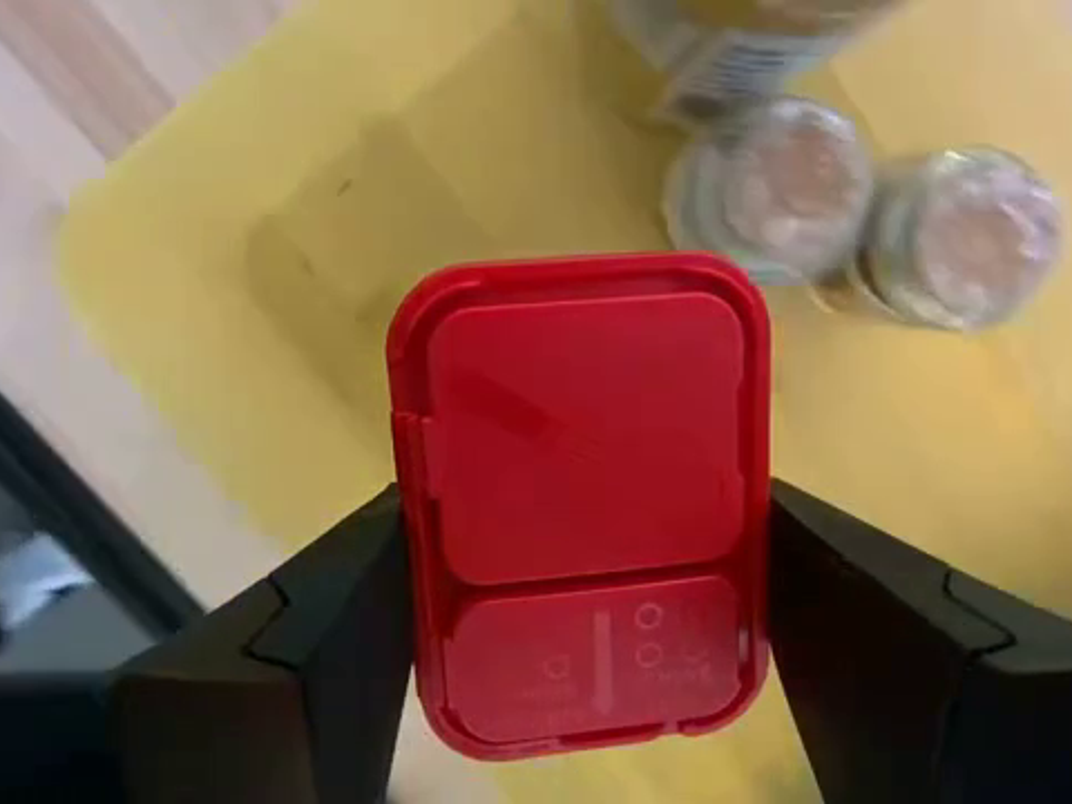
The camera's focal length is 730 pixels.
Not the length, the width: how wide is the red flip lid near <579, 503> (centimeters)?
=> It measures about 4.6 centimeters.
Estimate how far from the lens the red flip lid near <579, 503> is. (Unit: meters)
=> It's about 0.089 meters away.
